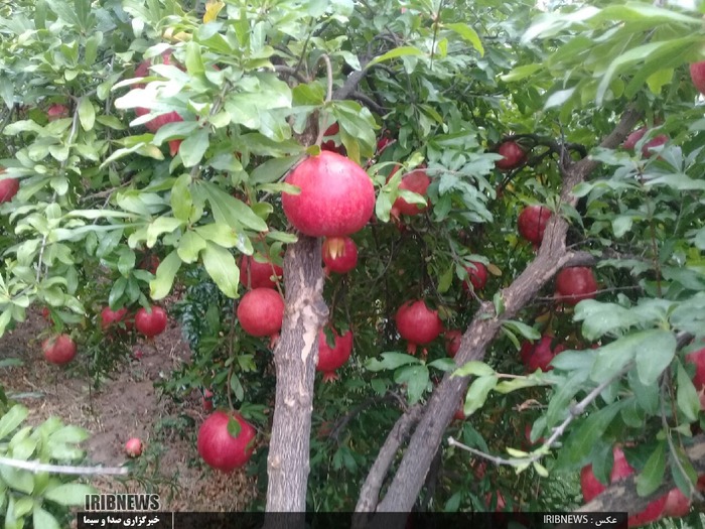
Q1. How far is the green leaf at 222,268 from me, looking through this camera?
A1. 80.6 centimeters

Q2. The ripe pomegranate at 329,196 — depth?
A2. 84.6 centimeters

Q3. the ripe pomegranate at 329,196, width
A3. 9.5 centimeters

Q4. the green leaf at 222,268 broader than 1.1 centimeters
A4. yes

